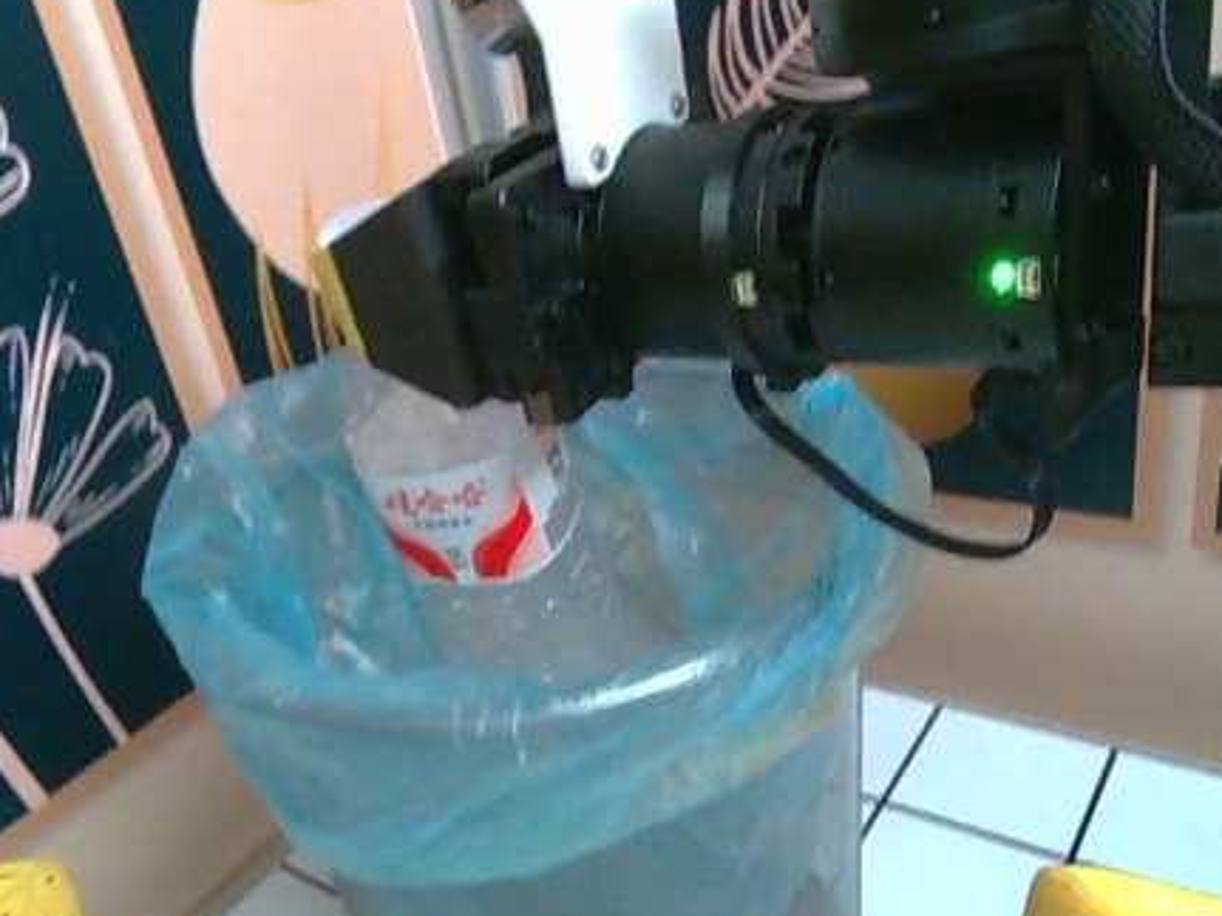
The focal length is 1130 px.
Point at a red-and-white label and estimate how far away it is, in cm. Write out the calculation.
Position in the image: (466, 526)
Opposite edges: (395, 541), (557, 502)
Size in the image = √((557 − 395)² + (541 − 502)²) = 167 px
Actual size ≈ 5.6 cm
Depth = focal length × actual size / size in the image = 1130 × 5.6 / 167 = 37.9 cm
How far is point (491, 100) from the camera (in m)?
0.742
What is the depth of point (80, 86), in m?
0.556
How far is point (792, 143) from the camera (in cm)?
23.7
